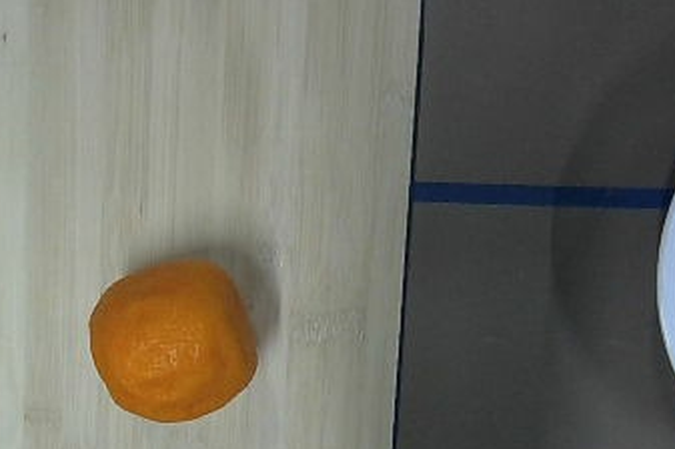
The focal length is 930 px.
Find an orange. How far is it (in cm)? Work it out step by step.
Position in the image: (175, 339)
Opposite edges: (100, 378), (247, 305)
Apparent size = sqrt((247 - 100)^2 + (378 - 305)^2) = 164 px
Actual size ≈ 7.5 cm
Depth = focal length * actual size / apparent size = 930 * 7.5 / 164 = 42.5 cm
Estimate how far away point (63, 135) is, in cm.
46.1
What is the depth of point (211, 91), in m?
0.454
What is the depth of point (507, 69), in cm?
45.3
